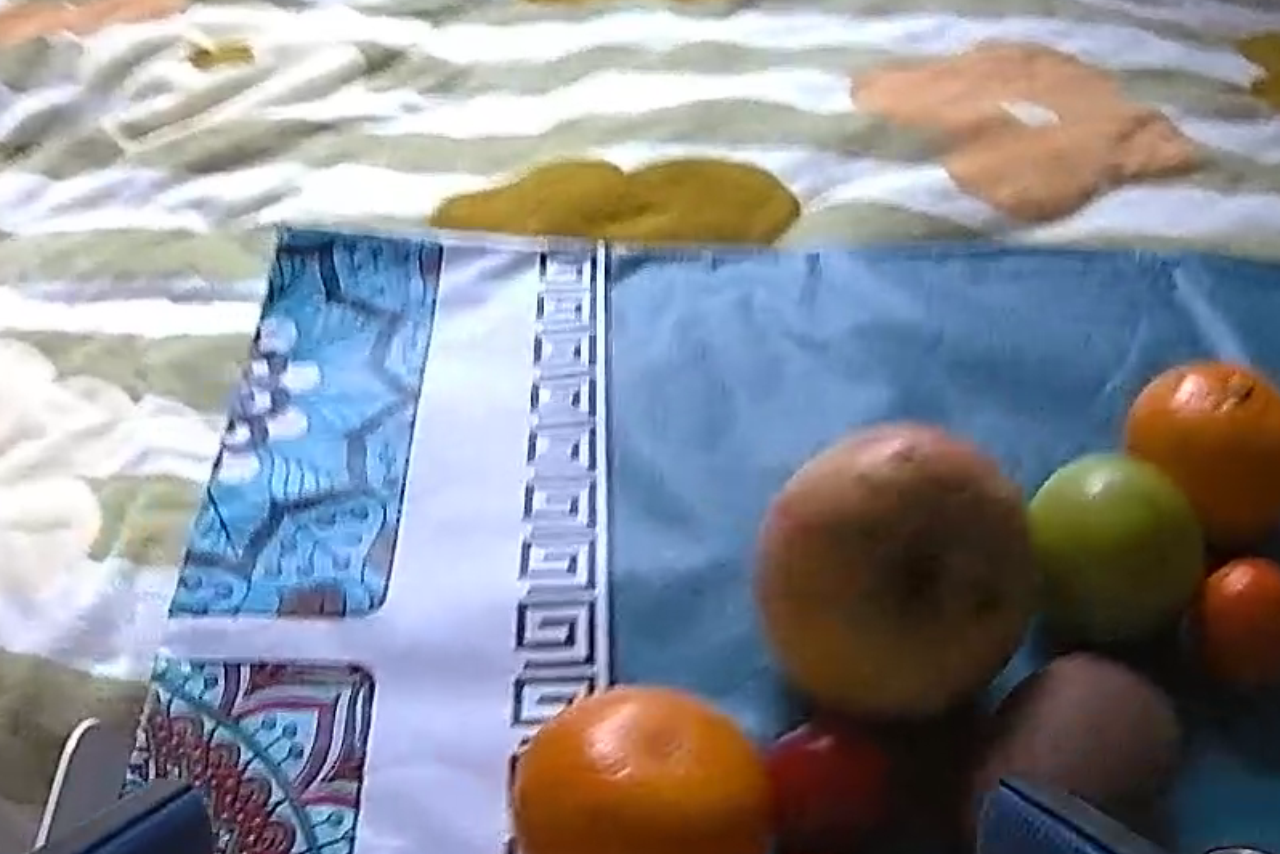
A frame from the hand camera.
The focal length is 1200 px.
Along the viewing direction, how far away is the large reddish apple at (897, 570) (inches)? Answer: 10.7in
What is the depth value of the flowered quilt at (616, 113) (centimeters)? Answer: 91.5cm
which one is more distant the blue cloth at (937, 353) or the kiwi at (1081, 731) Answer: The blue cloth
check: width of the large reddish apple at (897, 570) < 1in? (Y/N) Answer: N
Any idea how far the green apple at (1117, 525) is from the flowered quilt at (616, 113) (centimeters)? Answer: 70.9cm
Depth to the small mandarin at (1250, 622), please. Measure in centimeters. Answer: 29.1cm
